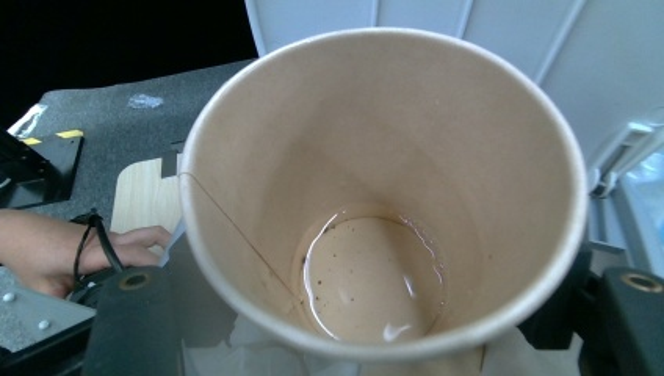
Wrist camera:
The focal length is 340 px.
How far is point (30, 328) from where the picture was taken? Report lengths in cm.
22.1 cm
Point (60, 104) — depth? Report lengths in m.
1.468 m
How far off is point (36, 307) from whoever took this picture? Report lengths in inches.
8.8 in
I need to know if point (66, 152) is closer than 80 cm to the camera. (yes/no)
no
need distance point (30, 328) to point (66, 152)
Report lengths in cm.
139.4 cm
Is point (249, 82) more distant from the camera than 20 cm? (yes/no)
no
